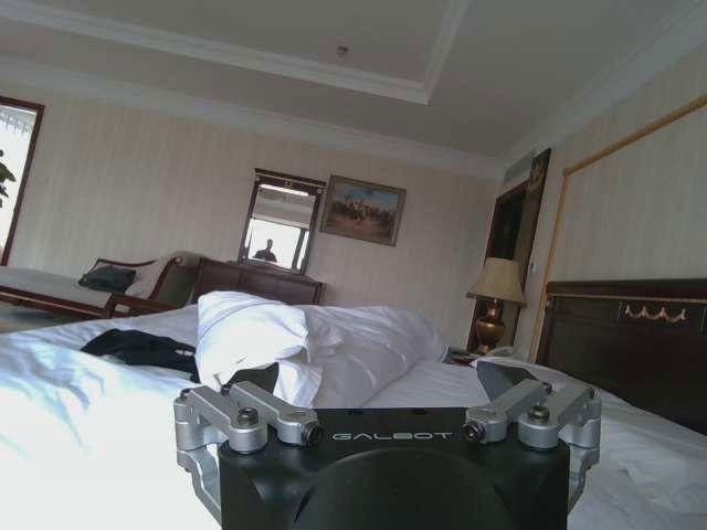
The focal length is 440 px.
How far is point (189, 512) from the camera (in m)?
0.741
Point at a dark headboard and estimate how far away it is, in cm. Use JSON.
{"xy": [626, 337], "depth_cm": 192.7}
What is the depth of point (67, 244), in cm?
448.9
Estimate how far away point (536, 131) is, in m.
3.612
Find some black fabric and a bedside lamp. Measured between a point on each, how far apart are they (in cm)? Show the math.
Black fabric: pixel (108, 278), depth ≈ 392.5 cm
Bedside lamp: pixel (497, 286), depth ≈ 309.7 cm
Gap across the image ≈ 324.6 cm
Depth gap = 392.5 − 309.7 = 82.8 cm
Total distance = √(gap across the image² + depth gap²) = √(324.6² + 82.8²) = 335.0 cm
